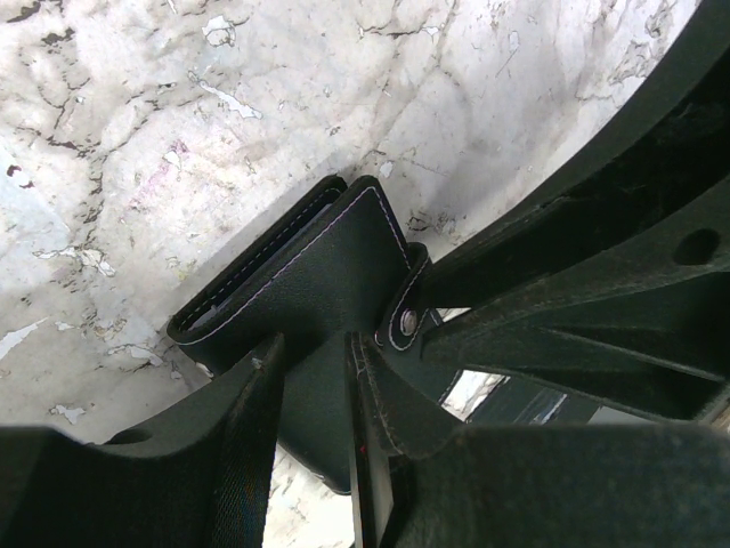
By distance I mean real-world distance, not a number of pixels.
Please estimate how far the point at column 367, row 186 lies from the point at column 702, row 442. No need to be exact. 13cm
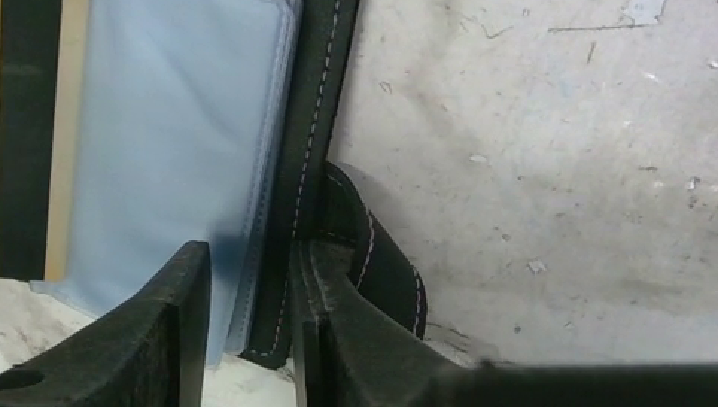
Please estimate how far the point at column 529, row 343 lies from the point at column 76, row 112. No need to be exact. 12cm
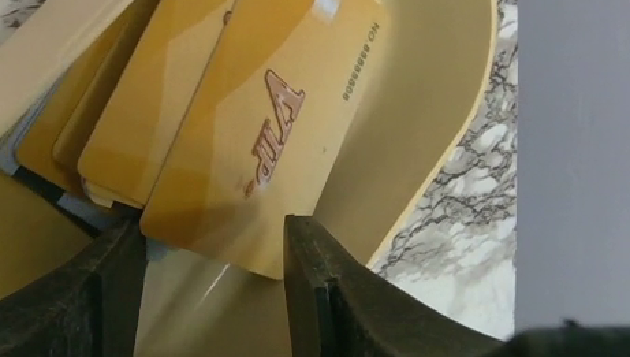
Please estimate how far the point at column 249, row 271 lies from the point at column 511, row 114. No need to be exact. 16cm
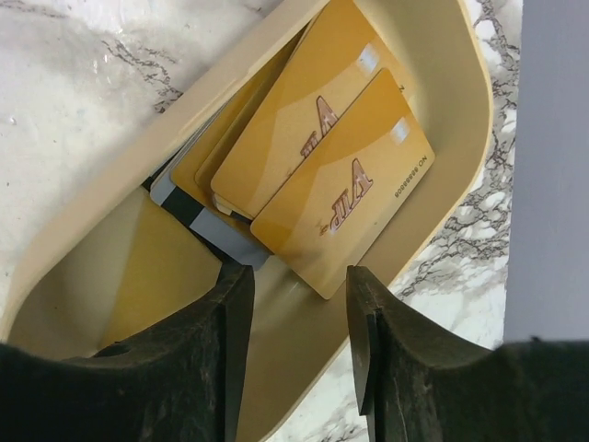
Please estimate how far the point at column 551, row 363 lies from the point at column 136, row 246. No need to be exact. 14cm
